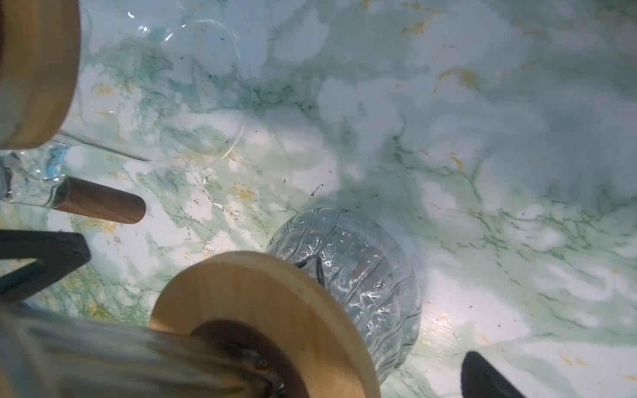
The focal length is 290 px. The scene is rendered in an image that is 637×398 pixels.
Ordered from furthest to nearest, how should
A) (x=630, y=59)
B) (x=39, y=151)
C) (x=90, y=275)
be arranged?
1. (x=90, y=275)
2. (x=39, y=151)
3. (x=630, y=59)

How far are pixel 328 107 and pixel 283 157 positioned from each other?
46mm

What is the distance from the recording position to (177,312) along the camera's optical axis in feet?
0.378

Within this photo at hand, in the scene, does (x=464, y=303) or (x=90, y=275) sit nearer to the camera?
(x=464, y=303)

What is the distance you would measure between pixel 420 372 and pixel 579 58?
7.50 inches

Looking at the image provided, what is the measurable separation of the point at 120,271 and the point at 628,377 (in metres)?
0.406

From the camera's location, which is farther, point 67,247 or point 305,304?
point 67,247

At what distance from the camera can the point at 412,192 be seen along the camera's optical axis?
174mm

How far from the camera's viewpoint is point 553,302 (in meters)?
0.151

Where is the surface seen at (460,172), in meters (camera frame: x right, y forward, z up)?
(0.082, 0.162, 0.014)

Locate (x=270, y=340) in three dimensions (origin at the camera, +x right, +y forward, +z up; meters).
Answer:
(-0.016, 0.097, -0.045)

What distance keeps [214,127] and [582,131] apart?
232 millimetres

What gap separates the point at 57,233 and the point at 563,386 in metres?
0.264

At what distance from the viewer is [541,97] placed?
14.1 centimetres

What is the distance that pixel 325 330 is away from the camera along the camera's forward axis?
0.088 m

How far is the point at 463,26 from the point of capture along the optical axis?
0.151 meters

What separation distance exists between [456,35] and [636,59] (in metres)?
0.080

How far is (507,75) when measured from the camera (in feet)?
0.478

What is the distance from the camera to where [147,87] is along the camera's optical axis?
0.255 metres

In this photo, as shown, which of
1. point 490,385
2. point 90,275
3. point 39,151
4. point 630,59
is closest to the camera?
point 490,385

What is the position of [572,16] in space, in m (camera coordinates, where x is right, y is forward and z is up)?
(0.121, 0.132, 0.082)

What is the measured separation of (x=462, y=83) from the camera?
0.509 feet

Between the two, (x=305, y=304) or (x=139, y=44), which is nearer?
(x=305, y=304)
